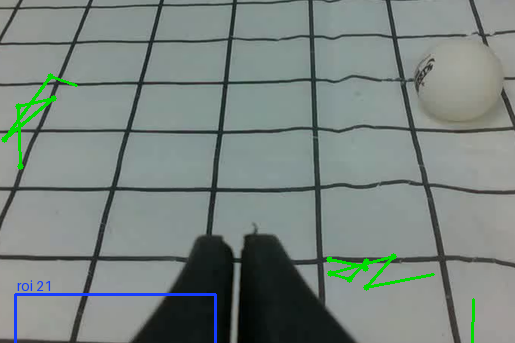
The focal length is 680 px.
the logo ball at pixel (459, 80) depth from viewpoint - 12.4 inches
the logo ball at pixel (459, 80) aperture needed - 1.6 inches
